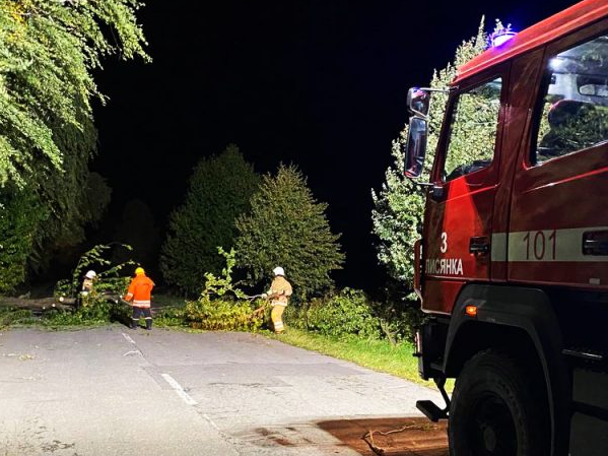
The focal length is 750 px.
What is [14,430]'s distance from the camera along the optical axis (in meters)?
8.17

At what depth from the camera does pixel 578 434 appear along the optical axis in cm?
422

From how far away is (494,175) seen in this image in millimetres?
5366

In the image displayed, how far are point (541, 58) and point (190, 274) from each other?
41975 millimetres

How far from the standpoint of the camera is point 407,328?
66.5ft

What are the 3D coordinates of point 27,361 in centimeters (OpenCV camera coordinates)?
(-543, 261, 1437)

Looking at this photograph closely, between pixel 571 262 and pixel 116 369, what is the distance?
1032cm

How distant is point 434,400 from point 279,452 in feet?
12.3

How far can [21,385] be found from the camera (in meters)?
11.4

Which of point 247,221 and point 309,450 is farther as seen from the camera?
point 247,221

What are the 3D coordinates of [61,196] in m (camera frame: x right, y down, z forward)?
(-6.66, -0.85, 20.45)

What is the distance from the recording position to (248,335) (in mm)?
21178

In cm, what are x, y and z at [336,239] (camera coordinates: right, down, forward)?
(128, 47, 2965)

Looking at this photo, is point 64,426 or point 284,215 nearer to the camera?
point 64,426

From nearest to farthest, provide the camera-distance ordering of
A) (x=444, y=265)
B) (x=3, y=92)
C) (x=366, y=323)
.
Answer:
(x=444, y=265) < (x=3, y=92) < (x=366, y=323)

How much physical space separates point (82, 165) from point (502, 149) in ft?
59.5

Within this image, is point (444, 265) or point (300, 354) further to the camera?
point (300, 354)

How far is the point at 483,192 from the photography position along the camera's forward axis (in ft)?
18.0

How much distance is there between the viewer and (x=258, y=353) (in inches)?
639

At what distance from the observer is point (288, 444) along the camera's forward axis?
7579mm

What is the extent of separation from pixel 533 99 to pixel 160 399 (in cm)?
691

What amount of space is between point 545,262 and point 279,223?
2539 centimetres

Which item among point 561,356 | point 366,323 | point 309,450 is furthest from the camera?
point 366,323
